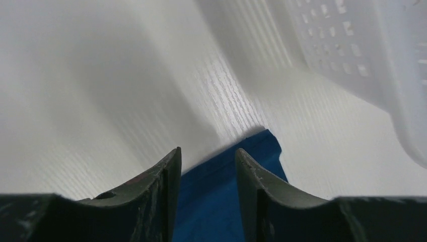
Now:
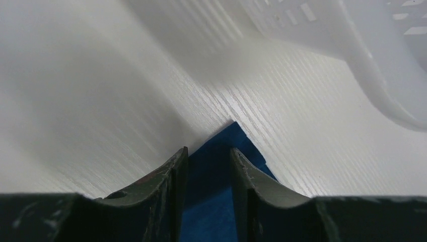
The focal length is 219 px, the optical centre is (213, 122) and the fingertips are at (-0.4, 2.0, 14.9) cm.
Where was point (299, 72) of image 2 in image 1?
[330, 105]
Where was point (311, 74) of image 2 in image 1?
[340, 108]
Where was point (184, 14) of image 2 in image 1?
[249, 38]
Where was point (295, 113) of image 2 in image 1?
[319, 137]
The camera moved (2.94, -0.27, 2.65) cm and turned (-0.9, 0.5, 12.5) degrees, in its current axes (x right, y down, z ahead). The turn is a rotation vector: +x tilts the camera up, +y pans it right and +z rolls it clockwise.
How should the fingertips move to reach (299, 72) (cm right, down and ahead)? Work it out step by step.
Match in image 1: (330, 105)
Lens distortion: small
Corrected for the turn = (330, 105) rotated by (0.9, -0.5, -12.5) degrees = (321, 77)
Shift in x = 321 − 299 = 22 px
Pixels from centre = 321 − 213 = 108 px
Depth = (focal length × move right − pixels from centre × move ahead) ÷ shift = (219 × 2.94 − 108 × 2.65) ÷ 22 = (643.86 − 286.2) ÷ 22 = 357.66 ÷ 22 = 16.3 cm
Right of the camera = (x − centre x) × depth ÷ focal length = (299 − 213) × 16.3 ÷ 219 = 6.4 cm
Down from the camera = (y − centre y) × depth ÷ focal length = (72 − 122) × 16.3 ÷ 219 = -3.7 cm
Offset = (right, down, depth) − fingertips = (6.4, -3.7, 16.3) − (-0.4, 2.0, 14.9) = (6.8, -5.7, 1.4) cm
Between the fingers? no
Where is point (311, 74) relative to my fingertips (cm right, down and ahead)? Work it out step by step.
Match in image 1: (340, 108)
Lens distortion: small
Corrected for the turn = (340, 108) rotated by (0.9, -0.5, -12.5) degrees = (331, 78)
Shift in x = 331 − 311 = 20 px
Pixels from centre = 331 − 213 = 118 px
Depth = (focal length × move right − pixels from centre × move ahead) ÷ shift = (219 × 2.94 − 118 × 2.65) ÷ 20 = (643.86 − 312.7) ÷ 20 = 331.16 ÷ 20 = 16.6 cm
Right of the camera = (x − centre x) × depth ÷ focal length = (311 − 213) × 16.6 ÷ 219 = 7.4 cm
Down from the camera = (y − centre y) × depth ÷ focal length = (74 − 122) × 16.6 ÷ 219 = -3.6 cm
Offset = (right, down, depth) − fingertips = (7.4, -3.6, 16.6) − (-0.4, 2.0, 14.9) = (7.8, -5.6, 1.7) cm
Between the fingers? no
